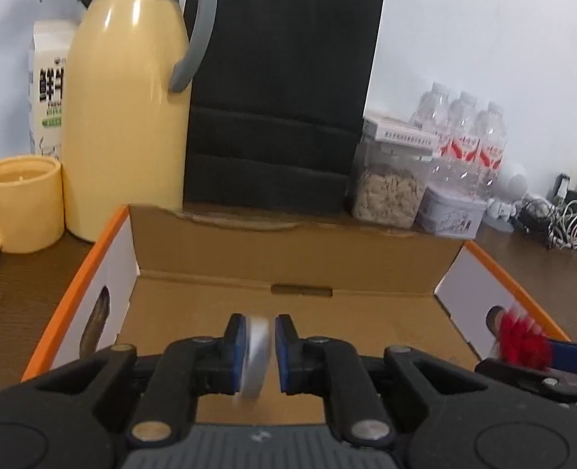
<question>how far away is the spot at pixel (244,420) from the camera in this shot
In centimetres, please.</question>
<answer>roughly 21.0 cm</answer>
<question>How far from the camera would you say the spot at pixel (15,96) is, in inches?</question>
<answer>roughly 19.1 in</answer>
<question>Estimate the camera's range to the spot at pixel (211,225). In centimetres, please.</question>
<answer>roughly 30.8 cm</answer>
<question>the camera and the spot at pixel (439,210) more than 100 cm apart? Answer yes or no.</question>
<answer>no</answer>
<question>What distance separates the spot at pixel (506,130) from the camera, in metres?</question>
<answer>roughly 0.634 m</answer>
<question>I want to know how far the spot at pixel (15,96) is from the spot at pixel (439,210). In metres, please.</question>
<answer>roughly 0.728 m</answer>
